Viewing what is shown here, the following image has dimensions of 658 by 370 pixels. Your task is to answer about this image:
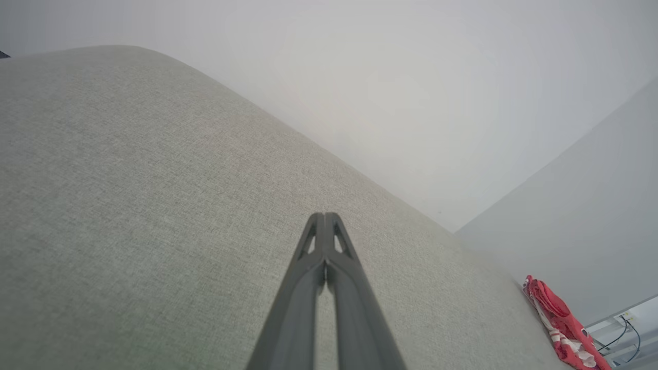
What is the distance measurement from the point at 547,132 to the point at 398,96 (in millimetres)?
392

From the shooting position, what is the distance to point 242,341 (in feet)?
0.55

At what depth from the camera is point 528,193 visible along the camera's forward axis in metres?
0.78

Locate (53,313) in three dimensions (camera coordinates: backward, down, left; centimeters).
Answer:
(-12.4, 6.2, 14.7)

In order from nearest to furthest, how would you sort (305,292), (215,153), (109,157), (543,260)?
(305,292)
(109,157)
(215,153)
(543,260)

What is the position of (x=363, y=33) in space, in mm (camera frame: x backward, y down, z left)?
(-532, -353, -73)

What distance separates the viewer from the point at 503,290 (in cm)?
45.5

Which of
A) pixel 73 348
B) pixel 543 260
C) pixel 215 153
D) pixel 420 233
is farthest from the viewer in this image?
pixel 543 260

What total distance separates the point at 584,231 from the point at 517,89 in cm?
66.5

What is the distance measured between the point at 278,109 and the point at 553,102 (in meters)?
0.66

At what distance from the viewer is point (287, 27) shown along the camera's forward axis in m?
0.54

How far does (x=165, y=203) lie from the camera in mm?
198

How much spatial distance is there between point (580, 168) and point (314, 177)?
2.798 ft

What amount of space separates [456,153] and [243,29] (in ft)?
1.97

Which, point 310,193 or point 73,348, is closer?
point 73,348

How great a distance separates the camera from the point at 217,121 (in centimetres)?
31.6

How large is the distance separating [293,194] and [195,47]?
52.6cm

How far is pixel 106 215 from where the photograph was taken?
0.17m

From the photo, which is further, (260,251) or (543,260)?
(543,260)

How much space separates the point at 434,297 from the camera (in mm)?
306

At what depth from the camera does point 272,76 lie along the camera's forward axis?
598 millimetres

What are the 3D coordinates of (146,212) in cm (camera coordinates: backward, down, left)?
(-18.5, 1.2, 13.7)

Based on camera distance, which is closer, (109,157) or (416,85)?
(109,157)
